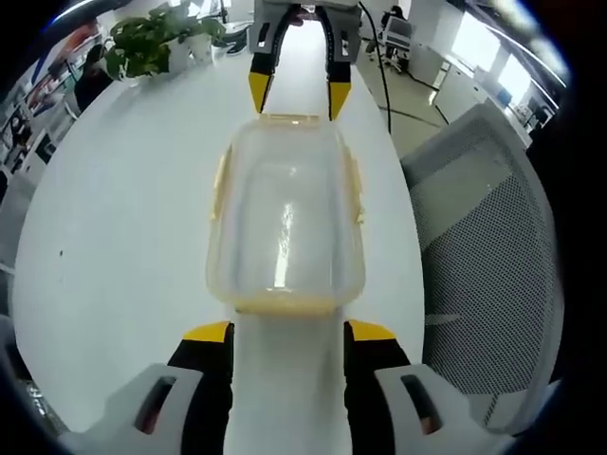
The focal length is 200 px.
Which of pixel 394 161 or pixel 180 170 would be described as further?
pixel 394 161

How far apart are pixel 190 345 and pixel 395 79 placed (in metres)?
3.368

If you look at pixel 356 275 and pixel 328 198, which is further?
pixel 328 198

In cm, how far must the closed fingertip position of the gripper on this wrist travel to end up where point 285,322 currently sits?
6.7

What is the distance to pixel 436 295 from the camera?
212 millimetres

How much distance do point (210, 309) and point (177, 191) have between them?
0.156 metres

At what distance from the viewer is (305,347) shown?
0.170 meters

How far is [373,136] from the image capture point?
11.29 inches

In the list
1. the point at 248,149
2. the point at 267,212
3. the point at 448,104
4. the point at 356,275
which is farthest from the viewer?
the point at 448,104

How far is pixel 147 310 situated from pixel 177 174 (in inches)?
7.15

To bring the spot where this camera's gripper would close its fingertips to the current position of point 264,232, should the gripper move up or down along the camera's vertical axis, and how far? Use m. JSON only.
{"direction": "up", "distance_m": 0.048}

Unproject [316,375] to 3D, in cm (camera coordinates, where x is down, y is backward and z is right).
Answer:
(14.2, -15.8, 1.8)

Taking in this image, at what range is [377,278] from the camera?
0.655 ft

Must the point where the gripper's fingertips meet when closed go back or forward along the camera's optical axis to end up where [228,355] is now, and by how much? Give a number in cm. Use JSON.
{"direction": "back", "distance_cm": 4.8}

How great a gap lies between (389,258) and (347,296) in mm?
67

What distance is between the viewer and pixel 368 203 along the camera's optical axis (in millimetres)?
235

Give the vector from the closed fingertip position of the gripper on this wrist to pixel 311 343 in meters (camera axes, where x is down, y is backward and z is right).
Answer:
(0.058, -0.047, 0.016)

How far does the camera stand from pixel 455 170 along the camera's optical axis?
0.201 m

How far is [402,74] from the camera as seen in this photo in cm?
223.6

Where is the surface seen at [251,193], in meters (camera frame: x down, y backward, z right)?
(-0.043, -0.229, -0.053)

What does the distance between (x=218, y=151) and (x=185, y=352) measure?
0.850ft

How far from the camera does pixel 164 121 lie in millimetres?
286

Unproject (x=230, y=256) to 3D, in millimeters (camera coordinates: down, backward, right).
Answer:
(27, -200, -69)

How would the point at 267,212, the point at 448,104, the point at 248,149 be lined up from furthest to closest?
the point at 448,104 → the point at 248,149 → the point at 267,212

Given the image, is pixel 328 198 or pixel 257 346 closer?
pixel 257 346

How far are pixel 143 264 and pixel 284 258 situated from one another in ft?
0.565

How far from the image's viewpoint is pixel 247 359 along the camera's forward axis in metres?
0.161
